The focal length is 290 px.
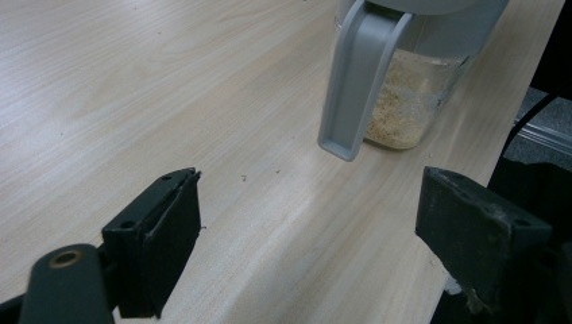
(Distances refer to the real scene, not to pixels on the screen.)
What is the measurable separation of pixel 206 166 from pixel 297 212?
62 millimetres

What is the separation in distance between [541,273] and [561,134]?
1299 millimetres

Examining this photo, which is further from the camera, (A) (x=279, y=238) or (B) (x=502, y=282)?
(A) (x=279, y=238)

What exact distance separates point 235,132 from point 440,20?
5.04 inches

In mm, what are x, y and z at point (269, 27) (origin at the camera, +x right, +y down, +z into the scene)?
(-15, -128, 279)

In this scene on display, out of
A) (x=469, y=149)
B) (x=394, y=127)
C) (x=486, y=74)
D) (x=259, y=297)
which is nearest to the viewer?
(x=259, y=297)

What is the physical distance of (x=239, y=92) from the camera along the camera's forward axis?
0.218m

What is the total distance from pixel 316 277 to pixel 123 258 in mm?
95

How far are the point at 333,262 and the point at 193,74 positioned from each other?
17.6cm

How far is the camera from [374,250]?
0.480ft

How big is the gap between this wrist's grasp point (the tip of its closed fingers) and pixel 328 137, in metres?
0.044

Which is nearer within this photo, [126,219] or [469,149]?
[126,219]

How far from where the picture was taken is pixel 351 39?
4.58 inches

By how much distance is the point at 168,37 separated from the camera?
10.38 inches

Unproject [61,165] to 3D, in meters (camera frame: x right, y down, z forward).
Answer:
(-0.133, 0.002, 0.172)

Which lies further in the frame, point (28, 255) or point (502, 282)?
point (28, 255)

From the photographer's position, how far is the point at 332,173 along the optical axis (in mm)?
175

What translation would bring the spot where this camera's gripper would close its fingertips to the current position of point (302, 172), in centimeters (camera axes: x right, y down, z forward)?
(0.0, 0.0, 6.3)

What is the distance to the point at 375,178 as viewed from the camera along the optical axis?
0.570 feet

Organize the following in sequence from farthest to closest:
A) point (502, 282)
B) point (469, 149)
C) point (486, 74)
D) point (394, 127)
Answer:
point (486, 74) > point (469, 149) > point (394, 127) > point (502, 282)

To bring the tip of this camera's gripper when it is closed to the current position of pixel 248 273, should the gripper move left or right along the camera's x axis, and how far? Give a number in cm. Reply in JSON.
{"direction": "left", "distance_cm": 2.8}

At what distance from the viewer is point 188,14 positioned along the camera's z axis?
291 mm

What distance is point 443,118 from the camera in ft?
0.678

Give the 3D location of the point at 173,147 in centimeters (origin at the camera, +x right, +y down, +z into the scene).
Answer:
(-7.0, -0.9, 18.4)

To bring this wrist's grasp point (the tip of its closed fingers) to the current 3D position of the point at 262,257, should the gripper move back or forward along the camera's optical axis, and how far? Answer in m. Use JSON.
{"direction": "forward", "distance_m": 0.031}

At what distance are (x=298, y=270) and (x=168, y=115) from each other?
13.6cm

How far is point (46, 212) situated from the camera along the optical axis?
0.501ft
